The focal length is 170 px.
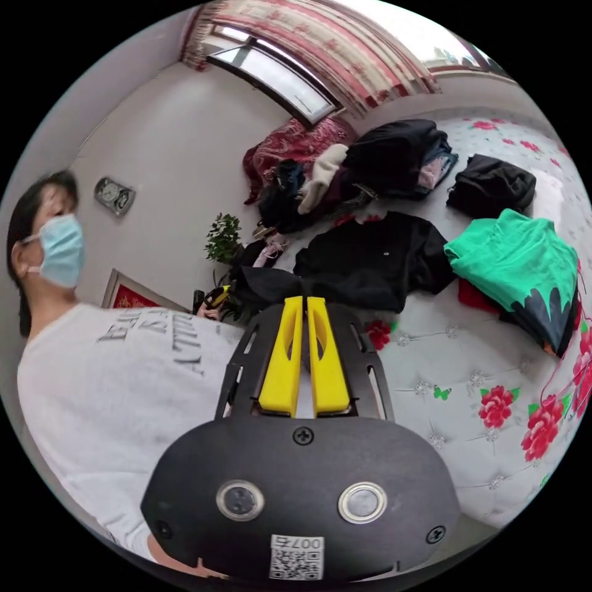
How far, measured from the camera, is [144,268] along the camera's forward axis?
1.256 m

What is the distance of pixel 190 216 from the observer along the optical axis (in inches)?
51.40

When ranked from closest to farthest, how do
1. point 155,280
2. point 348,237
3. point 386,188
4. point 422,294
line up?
point 422,294 < point 386,188 < point 348,237 < point 155,280

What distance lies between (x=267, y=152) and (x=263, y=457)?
166.0 cm

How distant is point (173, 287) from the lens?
144.5 cm

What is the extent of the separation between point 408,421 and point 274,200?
3.241ft

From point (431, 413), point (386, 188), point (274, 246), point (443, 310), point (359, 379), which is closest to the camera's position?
point (359, 379)

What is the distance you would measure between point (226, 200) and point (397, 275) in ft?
5.332

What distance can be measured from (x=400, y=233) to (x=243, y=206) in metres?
1.509

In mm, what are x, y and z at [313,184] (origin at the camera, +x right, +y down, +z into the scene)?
(84, -500, 633)

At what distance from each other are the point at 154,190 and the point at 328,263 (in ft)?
5.507

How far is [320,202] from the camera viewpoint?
0.717 m

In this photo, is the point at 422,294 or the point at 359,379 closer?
the point at 359,379

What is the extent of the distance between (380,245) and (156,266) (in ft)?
5.783

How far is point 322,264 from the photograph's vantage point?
0.655 m

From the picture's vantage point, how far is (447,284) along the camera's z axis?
0.989 ft

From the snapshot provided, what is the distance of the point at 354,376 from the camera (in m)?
0.067

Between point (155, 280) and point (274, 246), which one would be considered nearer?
point (274, 246)

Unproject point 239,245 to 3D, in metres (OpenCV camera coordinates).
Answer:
(-0.423, -0.454, 1.277)

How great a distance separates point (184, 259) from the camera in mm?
1412

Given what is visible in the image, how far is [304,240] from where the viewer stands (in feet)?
2.914

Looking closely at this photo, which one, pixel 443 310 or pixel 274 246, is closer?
pixel 443 310

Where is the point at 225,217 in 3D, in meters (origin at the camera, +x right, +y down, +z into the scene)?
(-0.494, -0.616, 1.114)
